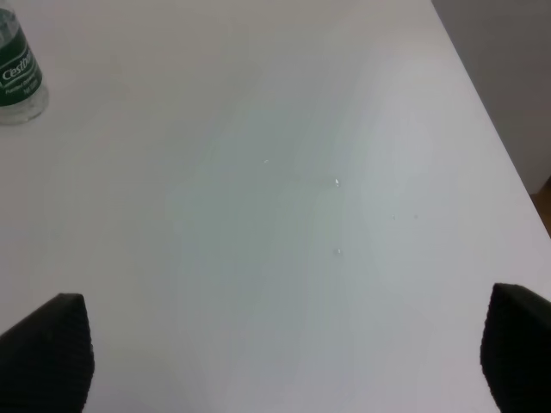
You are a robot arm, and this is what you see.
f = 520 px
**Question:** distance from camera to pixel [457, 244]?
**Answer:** It's about 0.379 m away.

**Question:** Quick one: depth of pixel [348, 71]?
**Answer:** Maybe 0.485 m.

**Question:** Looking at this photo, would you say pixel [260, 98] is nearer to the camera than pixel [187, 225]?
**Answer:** No.

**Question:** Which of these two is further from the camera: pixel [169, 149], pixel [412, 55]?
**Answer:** That's pixel [412, 55].

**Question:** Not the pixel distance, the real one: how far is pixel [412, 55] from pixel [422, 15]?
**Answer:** About 0.071 m.

